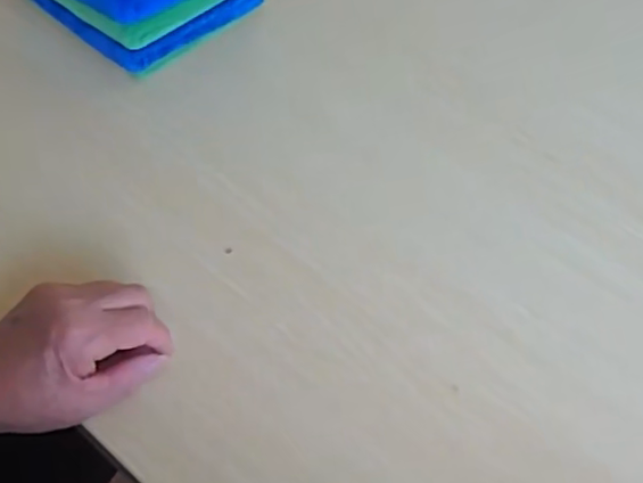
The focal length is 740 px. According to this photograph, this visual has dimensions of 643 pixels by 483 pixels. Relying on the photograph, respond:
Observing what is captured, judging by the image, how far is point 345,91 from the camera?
25.39 inches

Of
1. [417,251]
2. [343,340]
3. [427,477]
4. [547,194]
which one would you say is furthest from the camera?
[547,194]

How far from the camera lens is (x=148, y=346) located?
446mm

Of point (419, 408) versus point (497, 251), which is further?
point (497, 251)

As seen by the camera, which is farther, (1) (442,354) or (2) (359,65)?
(2) (359,65)

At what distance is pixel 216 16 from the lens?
63.7 centimetres

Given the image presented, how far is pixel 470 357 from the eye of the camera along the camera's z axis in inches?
19.82

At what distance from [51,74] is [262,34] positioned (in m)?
0.195

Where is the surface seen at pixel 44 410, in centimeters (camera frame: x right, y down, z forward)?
(-15.9, 9.7, 41.4)

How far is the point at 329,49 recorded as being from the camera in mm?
670

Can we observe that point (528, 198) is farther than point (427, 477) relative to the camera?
Yes

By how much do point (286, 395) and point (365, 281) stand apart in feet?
0.347

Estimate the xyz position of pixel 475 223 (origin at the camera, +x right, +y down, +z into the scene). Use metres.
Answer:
(0.117, -0.014, 0.577)

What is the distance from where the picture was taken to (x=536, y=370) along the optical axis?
50.2cm

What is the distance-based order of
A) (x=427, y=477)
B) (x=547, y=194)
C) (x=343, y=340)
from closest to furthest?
1. (x=427, y=477)
2. (x=343, y=340)
3. (x=547, y=194)

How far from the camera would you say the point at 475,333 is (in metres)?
0.516

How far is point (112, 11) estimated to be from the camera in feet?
1.798

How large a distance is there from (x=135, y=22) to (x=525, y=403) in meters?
0.393

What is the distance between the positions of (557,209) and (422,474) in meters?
0.260

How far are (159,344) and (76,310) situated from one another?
57mm

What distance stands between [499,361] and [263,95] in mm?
302

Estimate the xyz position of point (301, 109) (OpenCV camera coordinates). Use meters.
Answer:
(-0.018, -0.114, 0.633)

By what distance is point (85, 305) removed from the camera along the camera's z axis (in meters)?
0.425
